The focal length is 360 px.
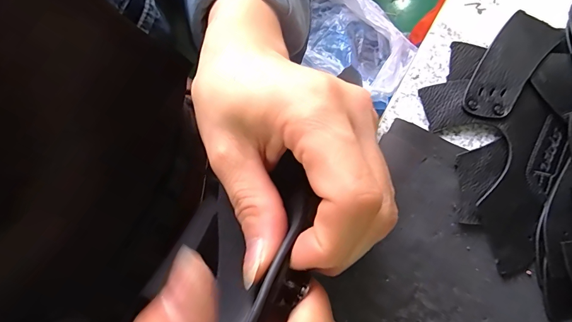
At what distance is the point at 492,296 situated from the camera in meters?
0.237

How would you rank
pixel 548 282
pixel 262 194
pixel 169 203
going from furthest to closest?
pixel 169 203 > pixel 548 282 > pixel 262 194

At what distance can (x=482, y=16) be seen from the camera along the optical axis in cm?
31.9

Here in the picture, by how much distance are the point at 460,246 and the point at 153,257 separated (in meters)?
0.229

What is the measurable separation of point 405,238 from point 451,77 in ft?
0.422

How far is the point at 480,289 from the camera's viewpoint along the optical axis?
0.783 ft

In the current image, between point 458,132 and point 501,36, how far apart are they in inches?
3.22

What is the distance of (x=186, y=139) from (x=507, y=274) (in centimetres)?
25.8

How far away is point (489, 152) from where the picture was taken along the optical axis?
0.835ft

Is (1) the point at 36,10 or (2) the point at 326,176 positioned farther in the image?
(1) the point at 36,10

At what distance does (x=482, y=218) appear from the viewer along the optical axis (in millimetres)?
242

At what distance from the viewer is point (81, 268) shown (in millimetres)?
257

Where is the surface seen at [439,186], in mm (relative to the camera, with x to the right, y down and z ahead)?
(108, 18, 252)

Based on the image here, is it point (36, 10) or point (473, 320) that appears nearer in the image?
point (36, 10)

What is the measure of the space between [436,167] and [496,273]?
0.080 m

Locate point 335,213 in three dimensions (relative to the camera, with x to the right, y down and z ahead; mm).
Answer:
(14, 15, 103)

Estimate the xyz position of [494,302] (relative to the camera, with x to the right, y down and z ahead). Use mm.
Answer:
(138, 94, 237)

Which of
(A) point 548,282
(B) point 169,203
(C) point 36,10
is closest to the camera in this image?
(C) point 36,10

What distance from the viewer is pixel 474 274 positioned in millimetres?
240

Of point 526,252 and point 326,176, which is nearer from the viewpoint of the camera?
point 326,176

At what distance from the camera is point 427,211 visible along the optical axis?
0.814 feet

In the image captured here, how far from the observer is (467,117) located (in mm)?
263

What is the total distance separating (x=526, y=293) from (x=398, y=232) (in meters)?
0.091
